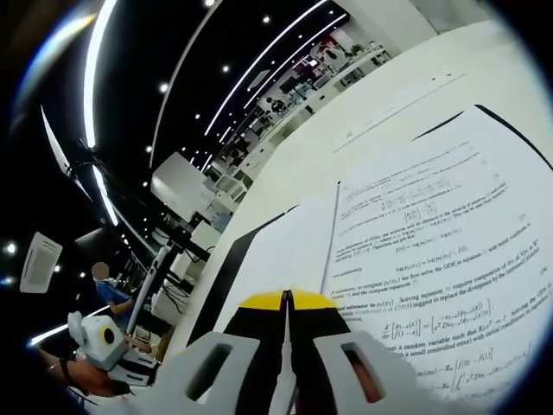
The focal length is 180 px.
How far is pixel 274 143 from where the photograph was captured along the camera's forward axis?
2.509 meters

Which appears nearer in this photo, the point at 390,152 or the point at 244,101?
the point at 390,152

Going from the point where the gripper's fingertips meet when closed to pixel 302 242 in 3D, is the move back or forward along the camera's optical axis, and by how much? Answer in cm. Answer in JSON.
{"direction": "forward", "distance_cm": 6.9}

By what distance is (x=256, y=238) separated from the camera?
1.049ft

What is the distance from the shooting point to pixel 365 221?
0.137 m

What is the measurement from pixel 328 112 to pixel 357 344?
2.302 feet

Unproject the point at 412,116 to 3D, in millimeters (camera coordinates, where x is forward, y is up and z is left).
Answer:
(177, 129, -176)

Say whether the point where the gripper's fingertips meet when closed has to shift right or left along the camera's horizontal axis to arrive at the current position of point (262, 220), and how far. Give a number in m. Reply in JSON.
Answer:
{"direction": "left", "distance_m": 0.046}

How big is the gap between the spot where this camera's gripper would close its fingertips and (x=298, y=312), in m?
0.046

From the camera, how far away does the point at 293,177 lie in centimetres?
39.0

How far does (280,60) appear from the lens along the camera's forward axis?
4.399 metres

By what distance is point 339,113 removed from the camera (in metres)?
0.467

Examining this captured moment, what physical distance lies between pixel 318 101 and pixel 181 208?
4.015 meters

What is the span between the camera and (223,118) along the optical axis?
4993 mm

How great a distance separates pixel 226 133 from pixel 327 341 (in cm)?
595.8

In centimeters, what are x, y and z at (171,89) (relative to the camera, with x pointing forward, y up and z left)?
(208.7, 200.8, 184.0)

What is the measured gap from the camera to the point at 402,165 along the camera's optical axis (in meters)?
0.139

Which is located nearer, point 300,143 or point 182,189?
point 300,143

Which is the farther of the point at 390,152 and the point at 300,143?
the point at 300,143

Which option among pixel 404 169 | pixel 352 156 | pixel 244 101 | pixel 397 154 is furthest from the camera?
pixel 244 101

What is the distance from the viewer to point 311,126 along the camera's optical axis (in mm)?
649

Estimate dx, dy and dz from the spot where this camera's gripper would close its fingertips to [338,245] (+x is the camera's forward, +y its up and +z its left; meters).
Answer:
(0.021, 0.034, -0.042)

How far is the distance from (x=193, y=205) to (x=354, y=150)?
435.1 cm

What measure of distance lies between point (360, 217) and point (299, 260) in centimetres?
7.3

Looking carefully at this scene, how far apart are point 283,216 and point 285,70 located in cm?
620.9

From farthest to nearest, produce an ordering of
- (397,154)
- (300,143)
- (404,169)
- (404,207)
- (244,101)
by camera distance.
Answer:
(244,101)
(300,143)
(397,154)
(404,169)
(404,207)

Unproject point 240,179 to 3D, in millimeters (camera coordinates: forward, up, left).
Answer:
(3180, 571, 761)
